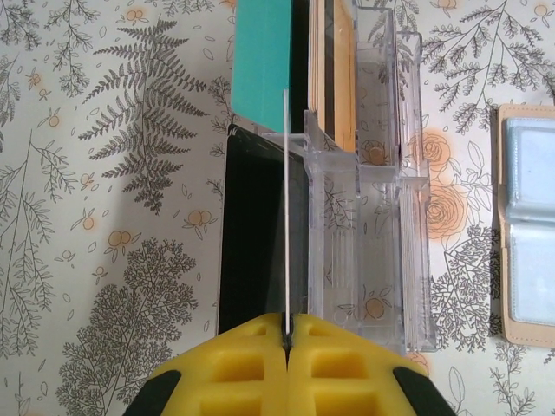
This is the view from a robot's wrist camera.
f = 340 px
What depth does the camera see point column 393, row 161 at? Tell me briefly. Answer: The camera sees point column 393, row 161 at a depth of 235 mm.
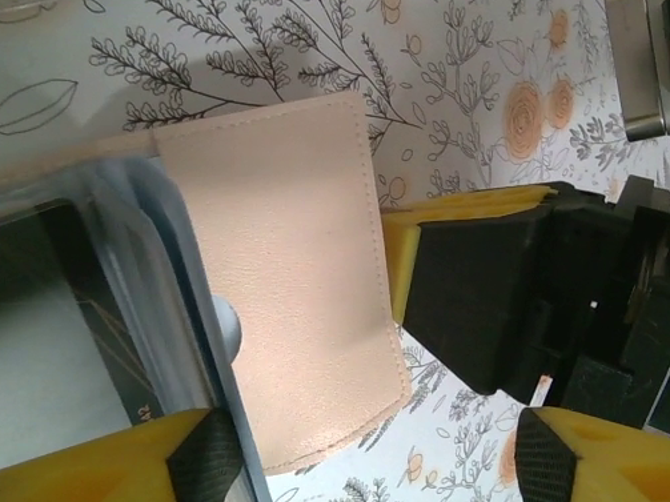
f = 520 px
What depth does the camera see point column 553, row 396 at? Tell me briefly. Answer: The camera sees point column 553, row 396 at a depth of 136 mm.
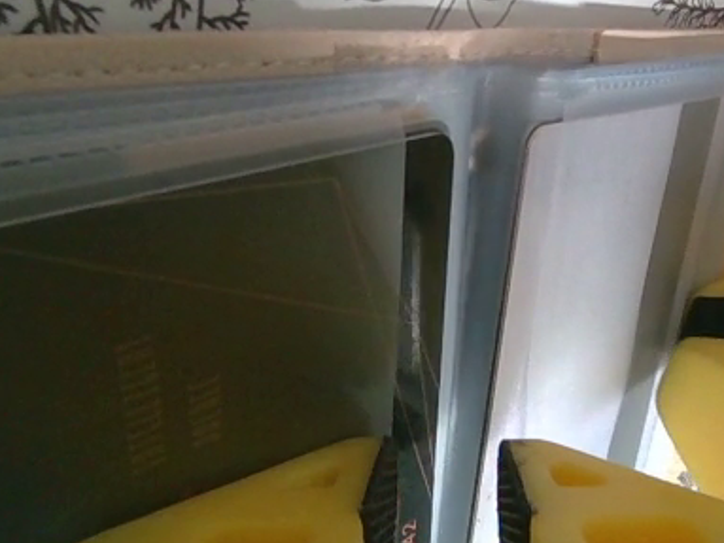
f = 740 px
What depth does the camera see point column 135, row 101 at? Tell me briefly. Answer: The camera sees point column 135, row 101 at a depth of 67 mm.
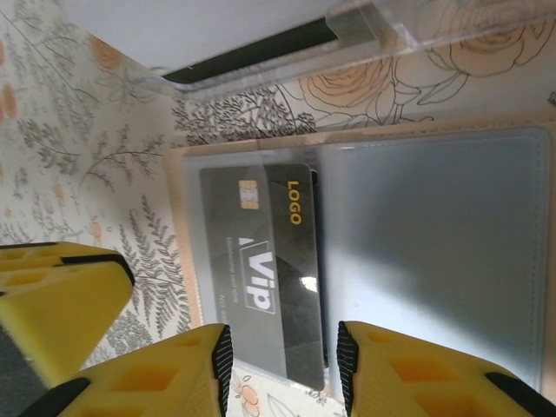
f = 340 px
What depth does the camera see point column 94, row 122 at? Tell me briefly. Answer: The camera sees point column 94, row 122 at a depth of 213 mm.
